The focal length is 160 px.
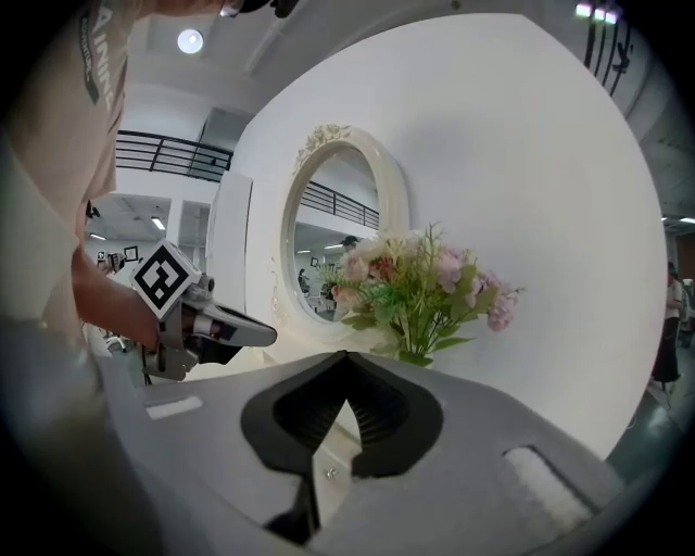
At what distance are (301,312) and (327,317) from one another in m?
0.114

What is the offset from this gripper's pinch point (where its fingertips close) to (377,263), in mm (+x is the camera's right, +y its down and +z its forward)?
(44, -67, 91)

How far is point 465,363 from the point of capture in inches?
9.95

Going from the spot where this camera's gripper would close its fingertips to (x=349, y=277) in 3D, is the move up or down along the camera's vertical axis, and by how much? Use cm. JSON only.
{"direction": "up", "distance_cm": 5.0}

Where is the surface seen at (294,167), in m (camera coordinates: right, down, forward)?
(-0.203, -0.415, 0.553)

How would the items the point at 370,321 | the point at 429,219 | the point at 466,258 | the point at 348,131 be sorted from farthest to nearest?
the point at 348,131 > the point at 429,219 > the point at 370,321 > the point at 466,258

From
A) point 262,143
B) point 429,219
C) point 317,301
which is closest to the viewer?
point 429,219

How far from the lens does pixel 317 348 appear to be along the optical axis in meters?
0.481

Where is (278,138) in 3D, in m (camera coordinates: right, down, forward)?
(-0.450, -0.896, 0.846)

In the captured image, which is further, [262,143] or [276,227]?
[262,143]

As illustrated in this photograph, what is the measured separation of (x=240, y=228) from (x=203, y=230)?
11.534 feet

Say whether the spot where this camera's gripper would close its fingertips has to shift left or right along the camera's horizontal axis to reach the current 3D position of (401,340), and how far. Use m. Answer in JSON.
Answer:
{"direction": "right", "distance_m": 0.080}

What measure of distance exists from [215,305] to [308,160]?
22.04 inches

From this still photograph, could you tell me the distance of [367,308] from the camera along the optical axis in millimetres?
206

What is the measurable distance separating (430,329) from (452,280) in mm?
80

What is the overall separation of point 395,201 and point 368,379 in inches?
12.35

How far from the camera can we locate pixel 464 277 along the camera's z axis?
153 millimetres

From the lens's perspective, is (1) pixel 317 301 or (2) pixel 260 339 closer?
(2) pixel 260 339

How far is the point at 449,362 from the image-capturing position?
0.274 meters

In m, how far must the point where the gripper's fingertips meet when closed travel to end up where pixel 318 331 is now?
0.390

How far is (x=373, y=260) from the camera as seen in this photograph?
7.76 inches

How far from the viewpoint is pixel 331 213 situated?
50.4 centimetres

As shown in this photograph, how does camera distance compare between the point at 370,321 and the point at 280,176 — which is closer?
the point at 370,321

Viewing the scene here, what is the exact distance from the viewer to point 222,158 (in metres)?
2.839

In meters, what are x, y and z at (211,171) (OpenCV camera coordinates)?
(-3.157, -2.416, 2.774)

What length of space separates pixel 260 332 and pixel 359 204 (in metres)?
0.373

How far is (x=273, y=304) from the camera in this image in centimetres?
67.4
